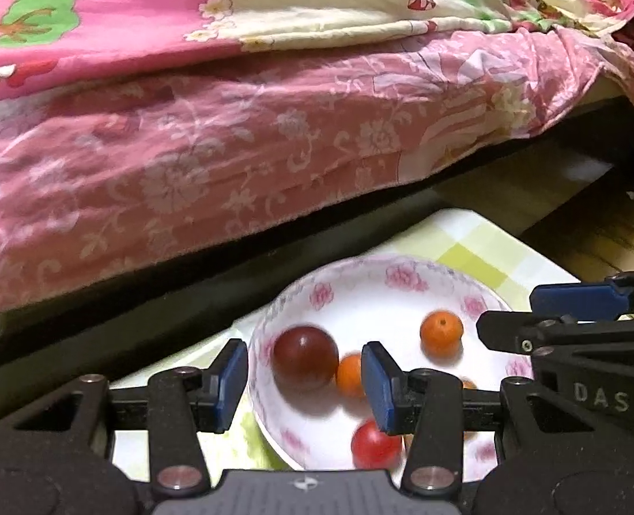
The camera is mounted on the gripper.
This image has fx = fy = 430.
### Quick check: how far is the spot at pixel (260, 198) from the bright red fruit at (377, 444)? Report lengths in millimeters. A rough figure will do. Leave out the unit.
183

### Quick check: how far is the dark red fruit at (305, 358) from the spot at pixel (80, 76)? Report lengths in millimeters. A rough figure will do. Leave out the unit.
224

### Quick check: how far is the spot at pixel (339, 401) from the spot at pixel (433, 474)? Report lengths in millimeters. A rough figure will do. Leave out the unit.
209

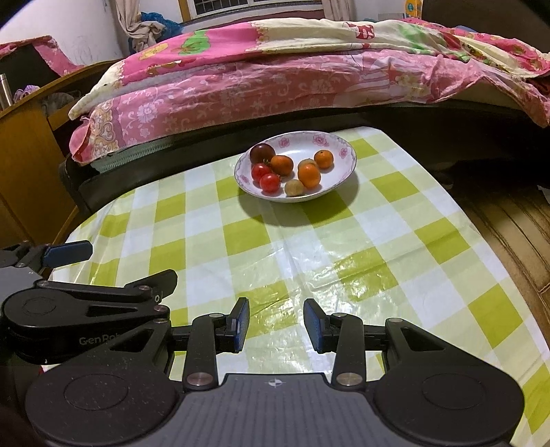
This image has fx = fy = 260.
### Quick check: how far is the dark plum at (262, 153) from the white floral bowl at (329, 144)? Report lengths in millimeters. A rough figure will do. Leave out the unit.
116

### Quick check: how far is the spot at pixel (397, 76) from the spot at pixel (128, 429)? Report lengths in millimeters. A rough figure will do. Leave out the unit.
584

### Quick check: how far is the spot at pixel (430, 322) from the spot at pixel (465, 313)? Report lengths in millimeters. A rough figure will do. Leave out the unit.
43

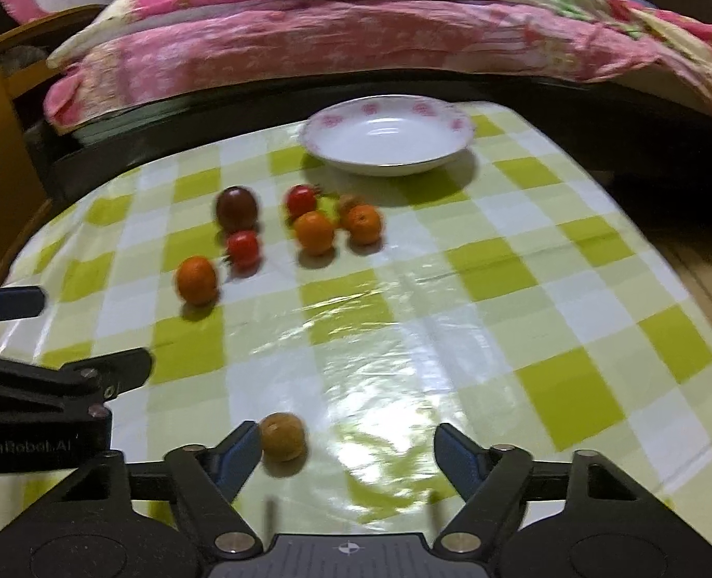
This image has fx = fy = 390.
### Quick check: how far is the spot at pixel (356, 532) from the lone brown fruit at (283, 436)? Report lengths in millimeters. A rough figure will do. Leave out the unit.
61

### Quick check: how far is the spot at pixel (467, 314) from the spot at pixel (448, 399)? Report lengths in millimeters. A rough figure will do. Leave out the unit.
65

### Quick check: how far is the spot at pixel (445, 521) from the spot at pixel (130, 124)? Report lengths in millimeters. A rough figure will do. Leave out the unit.
580

